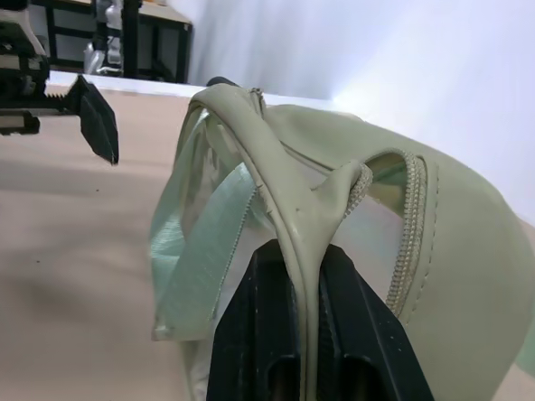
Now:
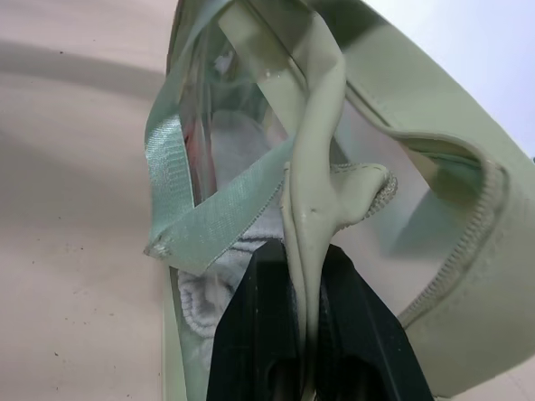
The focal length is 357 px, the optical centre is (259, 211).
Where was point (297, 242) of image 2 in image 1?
moved
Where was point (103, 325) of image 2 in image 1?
out of view
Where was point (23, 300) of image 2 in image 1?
out of view
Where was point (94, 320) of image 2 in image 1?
out of view
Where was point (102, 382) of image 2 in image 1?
out of view
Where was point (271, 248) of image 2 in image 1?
on the gripper
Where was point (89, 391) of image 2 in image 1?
out of view
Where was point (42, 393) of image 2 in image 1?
out of view
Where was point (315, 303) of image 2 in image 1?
on the gripper
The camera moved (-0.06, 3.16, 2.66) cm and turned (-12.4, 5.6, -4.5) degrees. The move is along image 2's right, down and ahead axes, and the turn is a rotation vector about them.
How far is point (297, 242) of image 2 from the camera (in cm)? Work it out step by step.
Same point in image 1: it moved, so can't triangulate
Depth ≈ 7.0 cm
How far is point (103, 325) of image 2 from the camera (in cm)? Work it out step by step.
Same point in image 1: out of view, so can't triangulate
Depth ≈ 17.7 cm
